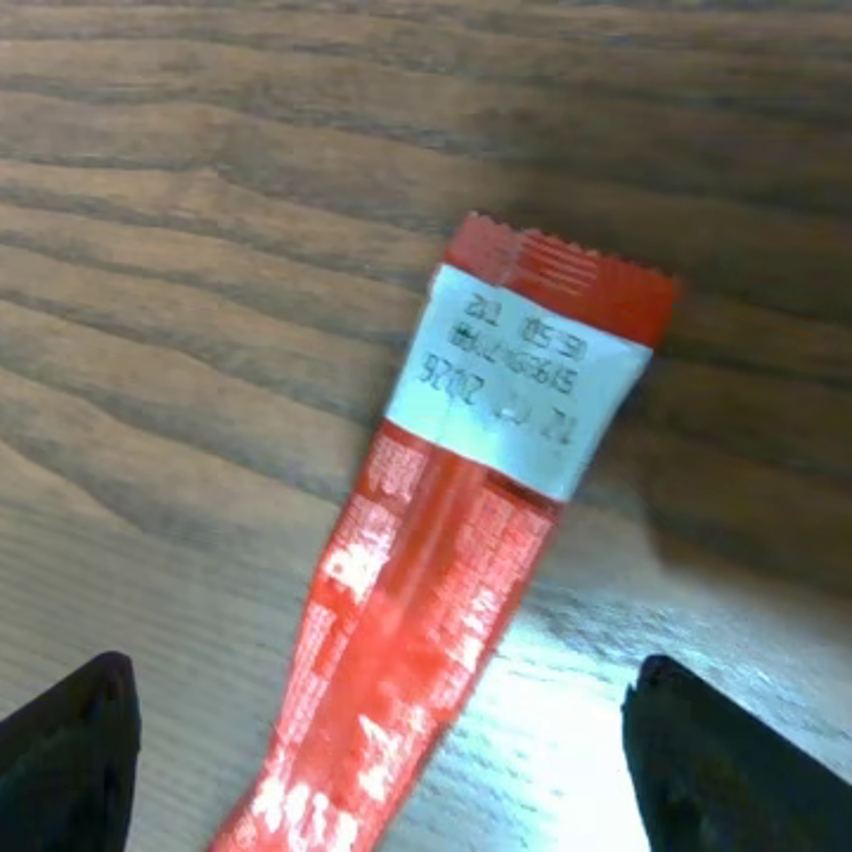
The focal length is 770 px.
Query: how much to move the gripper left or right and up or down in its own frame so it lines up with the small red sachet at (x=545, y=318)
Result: 1.0 in to the right / 1.5 in up.
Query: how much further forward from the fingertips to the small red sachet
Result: 1.4 in.
